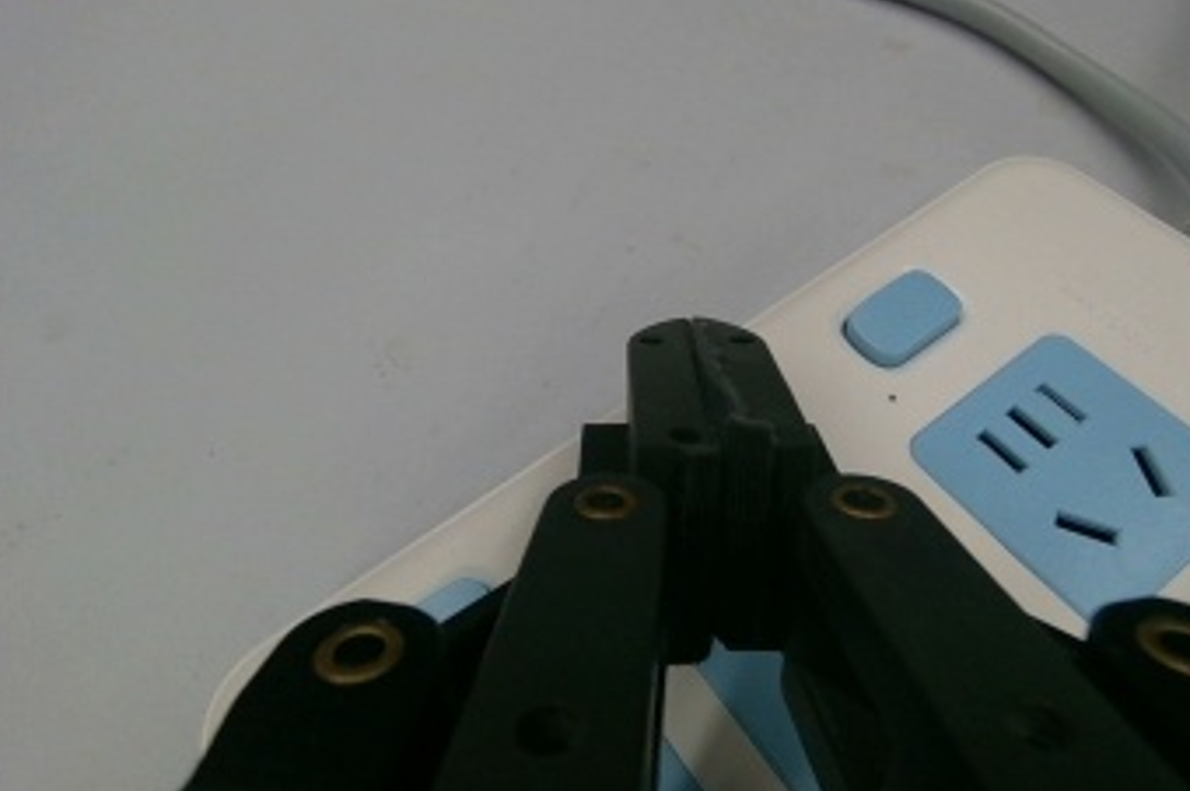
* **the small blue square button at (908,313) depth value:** 11.6cm
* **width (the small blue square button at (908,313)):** 1.2cm
